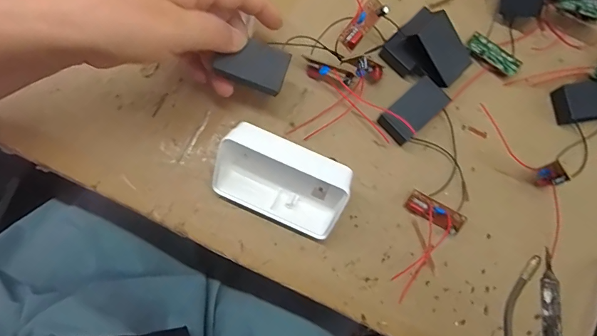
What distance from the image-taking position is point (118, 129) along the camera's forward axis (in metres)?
0.31

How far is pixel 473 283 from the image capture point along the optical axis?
0.29m

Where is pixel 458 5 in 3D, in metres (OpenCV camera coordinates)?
(0.132, -0.135, 0.333)

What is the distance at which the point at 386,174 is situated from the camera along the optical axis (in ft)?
1.01

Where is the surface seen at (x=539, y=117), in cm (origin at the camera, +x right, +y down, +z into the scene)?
(19.3, -4.1, 32.1)

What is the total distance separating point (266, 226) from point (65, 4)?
0.18 meters

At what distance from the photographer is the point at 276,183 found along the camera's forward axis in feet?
0.98

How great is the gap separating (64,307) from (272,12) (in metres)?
0.33

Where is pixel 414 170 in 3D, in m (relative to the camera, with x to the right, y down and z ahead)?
(0.089, 0.002, 0.307)

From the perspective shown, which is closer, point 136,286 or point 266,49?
point 266,49

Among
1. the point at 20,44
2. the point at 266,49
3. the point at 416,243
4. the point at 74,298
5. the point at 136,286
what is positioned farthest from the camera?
the point at 136,286

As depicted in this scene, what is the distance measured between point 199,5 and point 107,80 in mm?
119

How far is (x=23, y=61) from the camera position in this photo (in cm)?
22.5

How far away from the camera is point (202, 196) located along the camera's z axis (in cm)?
30.2

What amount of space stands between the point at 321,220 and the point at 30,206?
43.0 cm

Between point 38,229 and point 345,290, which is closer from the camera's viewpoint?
point 345,290

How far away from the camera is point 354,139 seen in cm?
31.2

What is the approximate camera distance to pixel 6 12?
20.5 cm

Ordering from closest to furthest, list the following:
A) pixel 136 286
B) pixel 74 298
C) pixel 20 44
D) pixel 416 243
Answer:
pixel 20 44 → pixel 416 243 → pixel 74 298 → pixel 136 286

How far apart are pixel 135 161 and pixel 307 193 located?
0.13 m

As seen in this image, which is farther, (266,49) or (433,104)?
(433,104)

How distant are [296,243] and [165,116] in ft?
0.46

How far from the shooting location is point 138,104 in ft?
1.02
